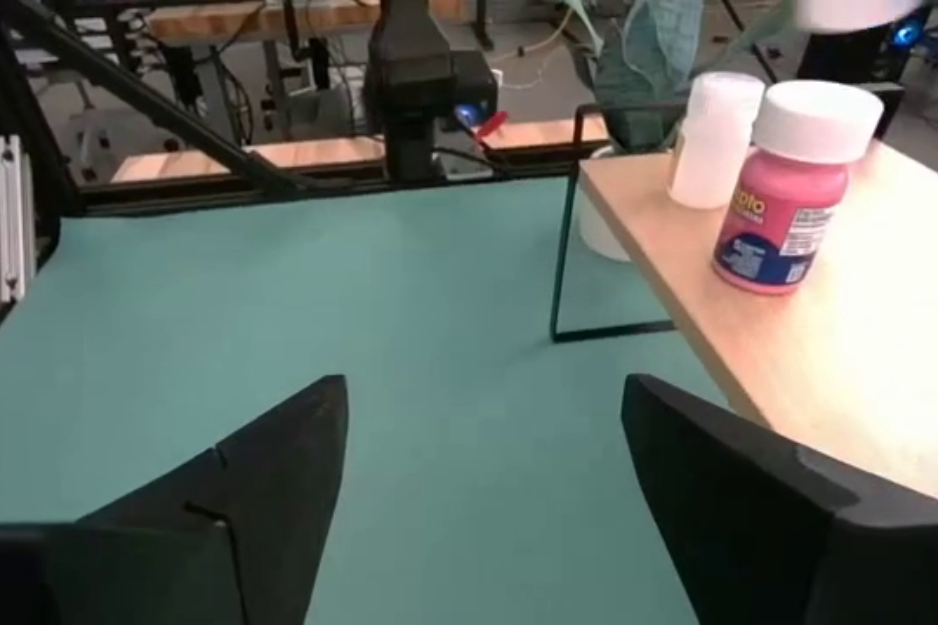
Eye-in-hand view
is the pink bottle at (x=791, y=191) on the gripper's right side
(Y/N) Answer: Y
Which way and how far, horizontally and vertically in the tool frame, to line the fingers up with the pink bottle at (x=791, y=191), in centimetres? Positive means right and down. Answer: (11.7, -2.3)
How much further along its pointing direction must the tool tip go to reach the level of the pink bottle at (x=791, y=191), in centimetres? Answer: 11.4
